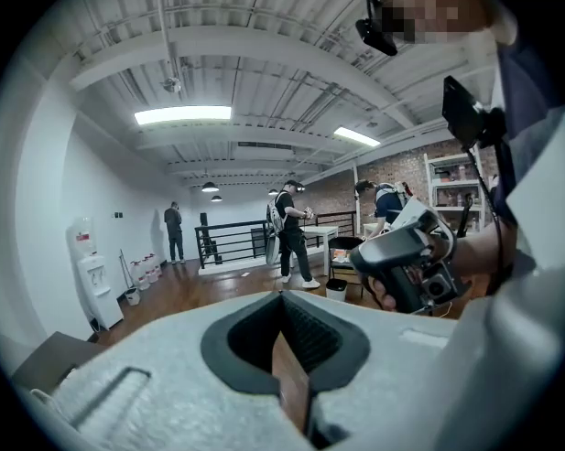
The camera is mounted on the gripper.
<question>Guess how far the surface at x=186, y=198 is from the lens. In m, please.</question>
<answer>The depth is 4.557 m.</answer>
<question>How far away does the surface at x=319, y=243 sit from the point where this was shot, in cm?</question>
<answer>Estimated at 359.2 cm.</answer>
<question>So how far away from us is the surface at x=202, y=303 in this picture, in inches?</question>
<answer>61.7 in from the camera.</answer>
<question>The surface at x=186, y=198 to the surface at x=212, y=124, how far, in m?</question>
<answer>Looks like 3.411 m.</answer>
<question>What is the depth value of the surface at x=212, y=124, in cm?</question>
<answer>Its depth is about 218.7 cm.</answer>
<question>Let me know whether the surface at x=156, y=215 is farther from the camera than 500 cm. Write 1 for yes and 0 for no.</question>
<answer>0</answer>
